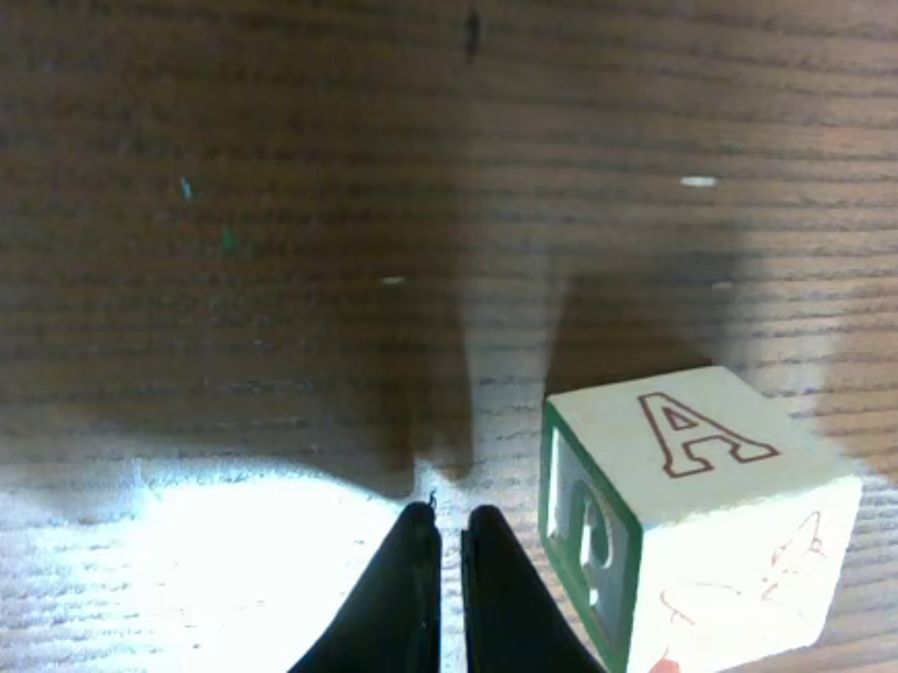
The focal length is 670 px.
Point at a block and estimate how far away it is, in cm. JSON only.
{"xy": [702, 495], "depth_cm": 8.0}
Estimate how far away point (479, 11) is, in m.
0.078
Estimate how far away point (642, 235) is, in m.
0.096
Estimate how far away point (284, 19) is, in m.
0.073
